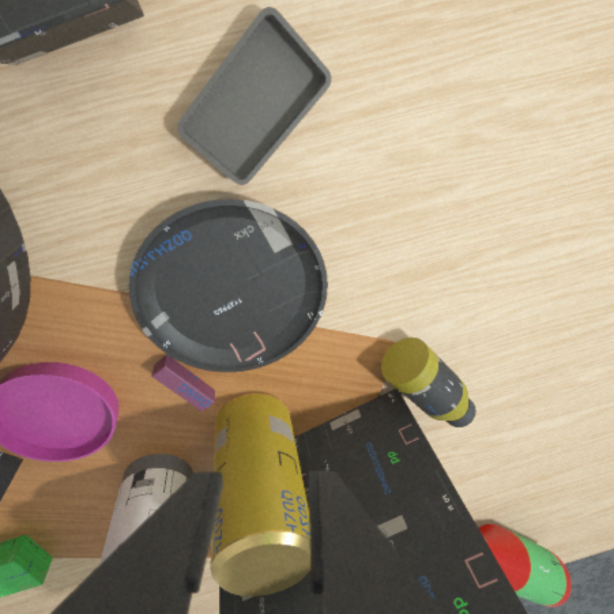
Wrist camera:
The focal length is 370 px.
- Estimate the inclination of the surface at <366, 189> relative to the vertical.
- Approximately 90 deg
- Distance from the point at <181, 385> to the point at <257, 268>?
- Approximately 110 mm
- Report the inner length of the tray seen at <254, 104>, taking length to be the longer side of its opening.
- Approximately 76 mm
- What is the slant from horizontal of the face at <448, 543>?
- Approximately 90 deg
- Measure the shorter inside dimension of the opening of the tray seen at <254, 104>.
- Approximately 45 mm
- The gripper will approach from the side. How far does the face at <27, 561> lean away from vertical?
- Approximately 1 deg
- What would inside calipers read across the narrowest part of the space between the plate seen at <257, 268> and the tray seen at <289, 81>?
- Approximately 9 mm
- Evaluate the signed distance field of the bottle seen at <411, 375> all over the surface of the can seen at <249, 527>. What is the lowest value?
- Approximately 88 mm
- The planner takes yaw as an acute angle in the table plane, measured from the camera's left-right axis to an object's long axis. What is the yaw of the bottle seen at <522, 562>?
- Approximately 41 deg
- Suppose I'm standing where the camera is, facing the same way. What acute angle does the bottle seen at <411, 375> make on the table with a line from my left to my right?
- Approximately 48 deg
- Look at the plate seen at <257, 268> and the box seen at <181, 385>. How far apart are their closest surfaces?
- Approximately 8 mm
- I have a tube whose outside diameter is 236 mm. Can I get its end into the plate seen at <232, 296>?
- Nope
